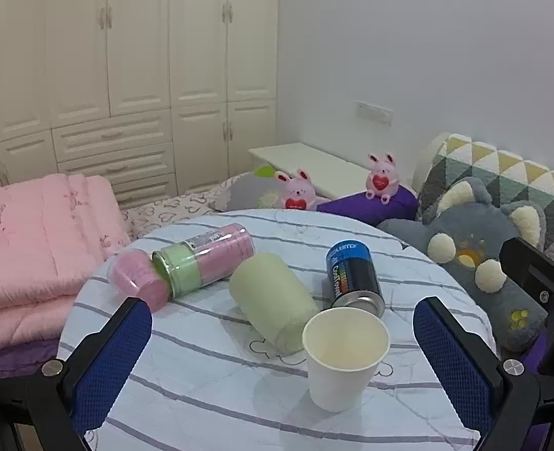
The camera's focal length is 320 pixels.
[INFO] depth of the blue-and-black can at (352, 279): 35.1 centimeters.
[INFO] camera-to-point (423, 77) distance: 115.5 centimeters.
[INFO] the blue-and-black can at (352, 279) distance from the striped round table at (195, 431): 23.2 centimeters.
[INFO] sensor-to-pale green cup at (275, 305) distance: 32.0 centimeters.
